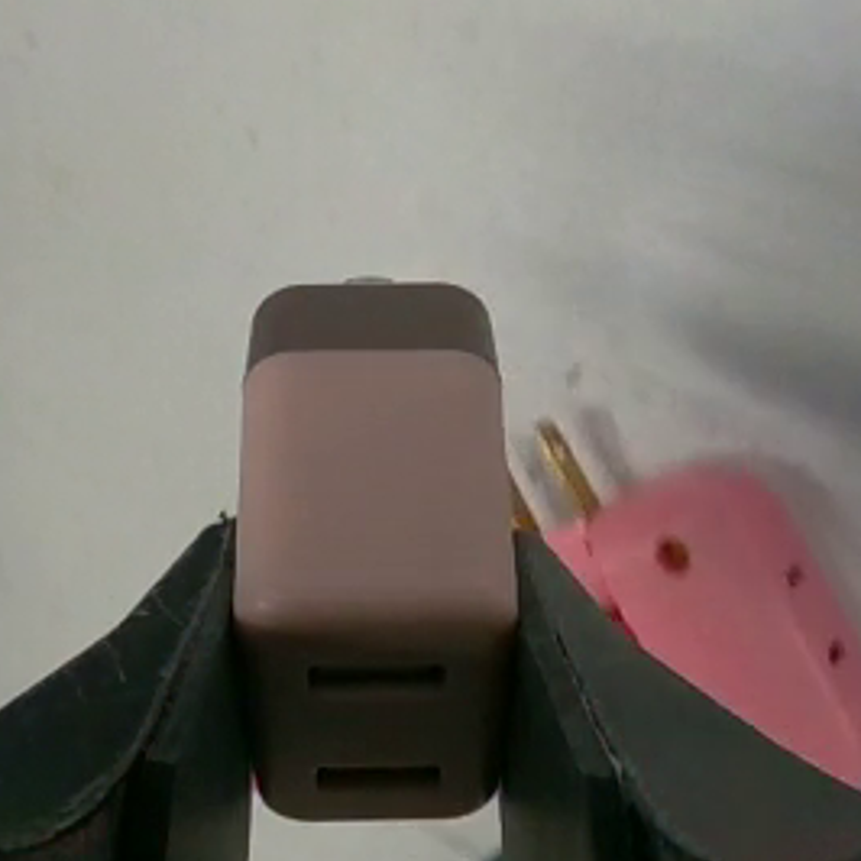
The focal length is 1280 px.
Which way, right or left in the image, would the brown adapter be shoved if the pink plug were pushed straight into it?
left
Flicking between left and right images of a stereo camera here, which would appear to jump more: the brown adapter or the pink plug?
the brown adapter
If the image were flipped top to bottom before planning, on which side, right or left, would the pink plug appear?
right
